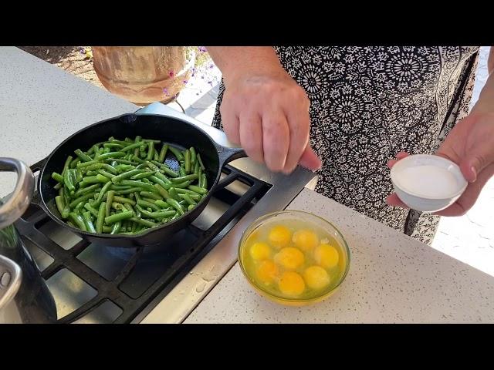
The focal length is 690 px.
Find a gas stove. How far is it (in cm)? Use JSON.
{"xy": [164, 263], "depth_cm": 92.8}
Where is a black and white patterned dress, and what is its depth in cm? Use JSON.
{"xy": [377, 118], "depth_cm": 114.0}
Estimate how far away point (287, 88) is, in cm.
91.0
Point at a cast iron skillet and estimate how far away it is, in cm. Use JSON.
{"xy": [131, 130], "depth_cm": 104.5}
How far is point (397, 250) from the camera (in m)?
0.939
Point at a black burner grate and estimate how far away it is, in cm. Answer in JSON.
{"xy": [140, 263], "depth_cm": 92.6}
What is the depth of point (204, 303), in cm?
88.2
